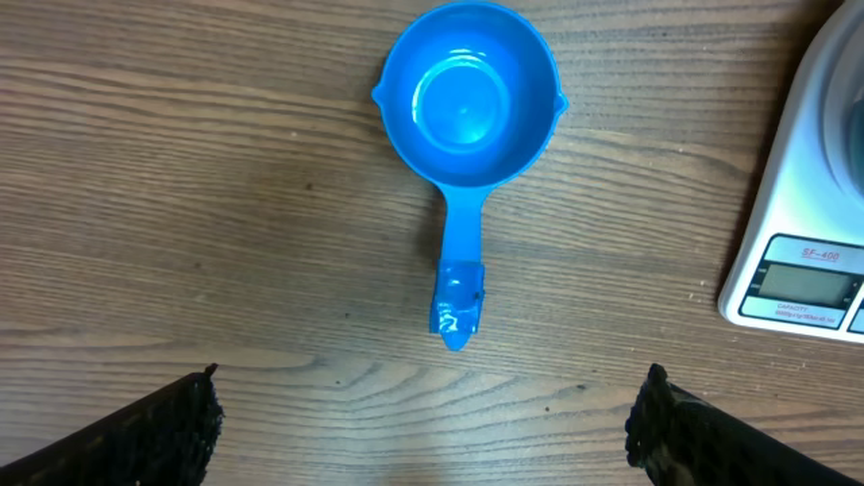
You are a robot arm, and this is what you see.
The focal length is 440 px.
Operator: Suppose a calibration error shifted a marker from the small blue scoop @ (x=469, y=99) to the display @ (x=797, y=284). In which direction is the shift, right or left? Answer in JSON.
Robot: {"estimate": "right"}
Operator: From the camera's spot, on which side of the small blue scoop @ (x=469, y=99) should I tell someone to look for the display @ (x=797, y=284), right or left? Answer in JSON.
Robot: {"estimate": "right"}
